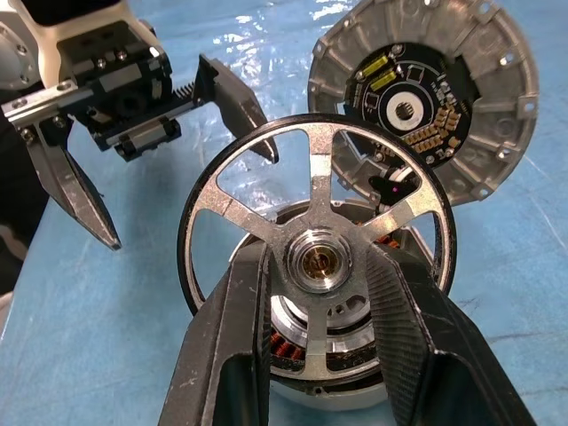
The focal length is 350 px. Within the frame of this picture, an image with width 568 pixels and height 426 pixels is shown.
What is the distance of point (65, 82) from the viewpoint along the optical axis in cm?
16.0

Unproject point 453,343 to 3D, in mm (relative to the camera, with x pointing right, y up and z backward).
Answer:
(31, -23, -62)

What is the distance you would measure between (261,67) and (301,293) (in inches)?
11.98

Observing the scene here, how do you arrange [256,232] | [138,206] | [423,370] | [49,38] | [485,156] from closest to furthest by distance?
[423,370] → [256,232] → [485,156] → [49,38] → [138,206]

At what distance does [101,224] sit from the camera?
158mm

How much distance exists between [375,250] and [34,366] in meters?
0.181

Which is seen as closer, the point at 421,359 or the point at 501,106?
the point at 421,359

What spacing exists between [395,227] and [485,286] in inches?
3.82

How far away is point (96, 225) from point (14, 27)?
96mm

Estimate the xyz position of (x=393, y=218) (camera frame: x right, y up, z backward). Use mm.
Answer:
(32, -1, -98)

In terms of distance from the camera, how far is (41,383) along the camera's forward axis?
167 millimetres

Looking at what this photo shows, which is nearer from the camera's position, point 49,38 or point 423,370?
point 423,370

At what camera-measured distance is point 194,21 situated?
46.7cm

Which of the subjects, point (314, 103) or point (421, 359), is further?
point (314, 103)

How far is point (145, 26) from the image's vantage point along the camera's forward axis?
0.567ft

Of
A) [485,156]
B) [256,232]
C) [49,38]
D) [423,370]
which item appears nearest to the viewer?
[423,370]

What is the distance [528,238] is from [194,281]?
0.166m

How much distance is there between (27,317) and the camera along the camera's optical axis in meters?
0.192

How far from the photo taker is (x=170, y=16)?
0.498 m

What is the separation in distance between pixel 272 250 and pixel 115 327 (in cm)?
12.9

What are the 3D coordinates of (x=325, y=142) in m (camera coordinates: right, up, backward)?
(0.012, 0.020, -0.095)

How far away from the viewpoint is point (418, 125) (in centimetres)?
13.3

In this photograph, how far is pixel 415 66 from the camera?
12.4cm
